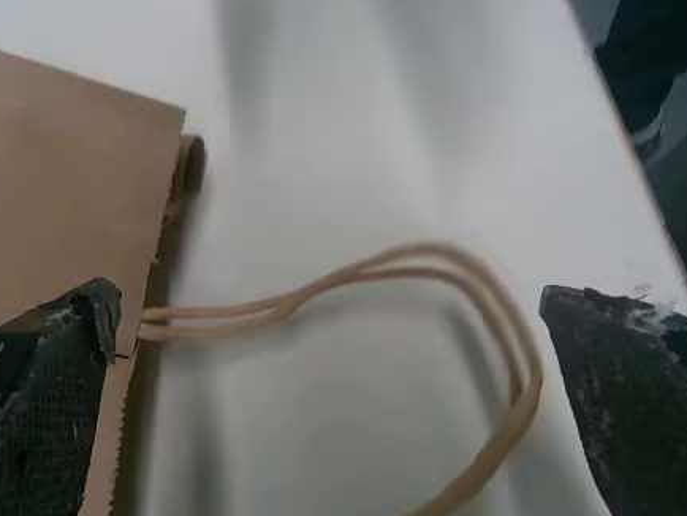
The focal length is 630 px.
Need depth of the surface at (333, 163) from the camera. about 20 cm
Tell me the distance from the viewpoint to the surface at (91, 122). about 16 cm
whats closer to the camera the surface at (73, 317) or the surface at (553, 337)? the surface at (73, 317)
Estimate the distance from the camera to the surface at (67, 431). about 8 cm
